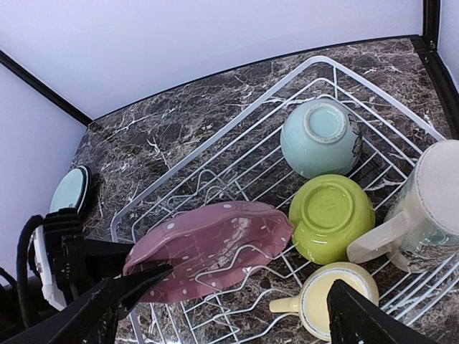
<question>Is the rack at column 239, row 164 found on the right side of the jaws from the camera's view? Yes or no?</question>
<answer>Yes.</answer>
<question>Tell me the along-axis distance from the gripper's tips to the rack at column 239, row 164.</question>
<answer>About 330 mm.</answer>
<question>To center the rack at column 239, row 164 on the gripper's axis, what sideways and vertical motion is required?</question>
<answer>28 mm right, 84 mm down.</answer>
